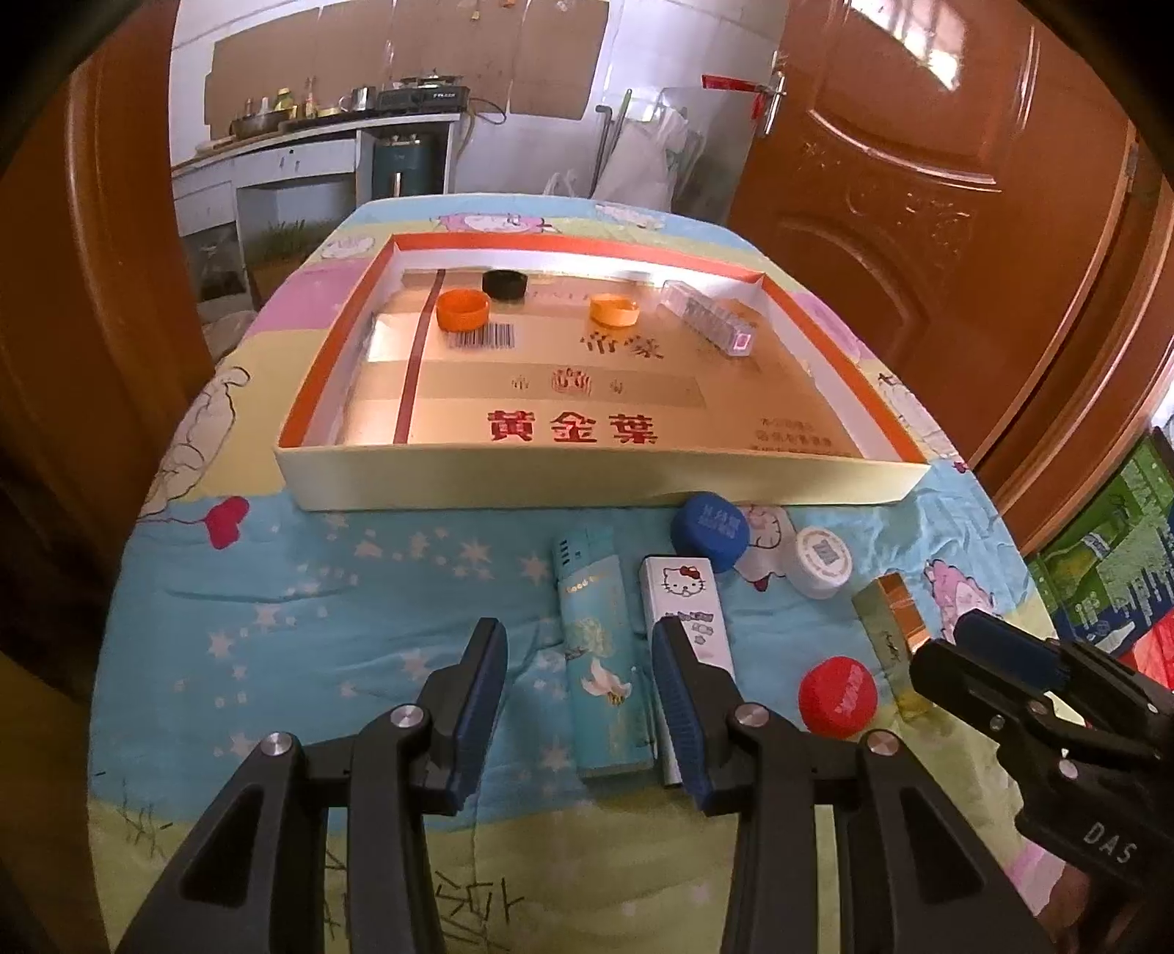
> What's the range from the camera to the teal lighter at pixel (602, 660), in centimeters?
13 cm
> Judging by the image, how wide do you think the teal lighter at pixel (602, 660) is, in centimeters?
2 cm
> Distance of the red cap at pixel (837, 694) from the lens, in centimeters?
13 cm
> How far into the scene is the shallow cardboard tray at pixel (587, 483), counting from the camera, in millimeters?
161 mm
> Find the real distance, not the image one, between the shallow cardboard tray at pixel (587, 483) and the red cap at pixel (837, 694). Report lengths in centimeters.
12 cm
